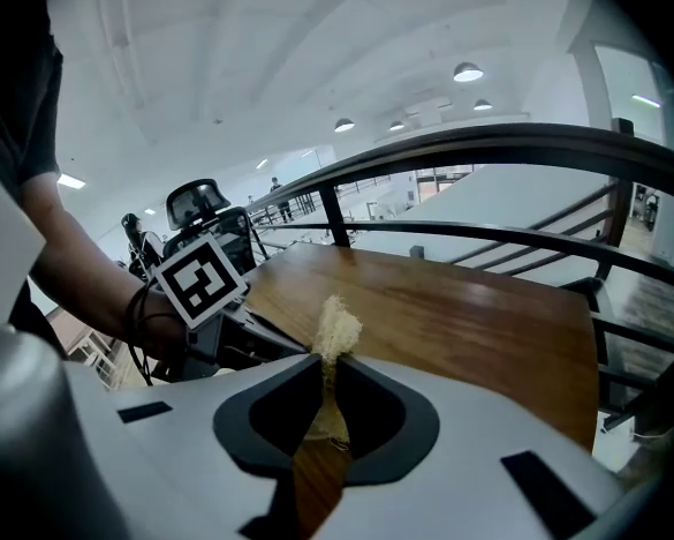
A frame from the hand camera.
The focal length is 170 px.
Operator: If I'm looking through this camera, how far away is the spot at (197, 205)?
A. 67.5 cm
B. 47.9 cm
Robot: A.
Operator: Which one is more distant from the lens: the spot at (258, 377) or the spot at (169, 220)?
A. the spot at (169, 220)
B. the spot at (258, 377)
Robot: A.
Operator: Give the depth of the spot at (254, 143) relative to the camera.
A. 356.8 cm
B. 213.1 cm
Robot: A.
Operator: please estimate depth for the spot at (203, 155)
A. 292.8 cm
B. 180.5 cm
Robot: A.
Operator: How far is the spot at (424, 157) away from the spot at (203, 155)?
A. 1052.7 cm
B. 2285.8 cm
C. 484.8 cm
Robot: C.
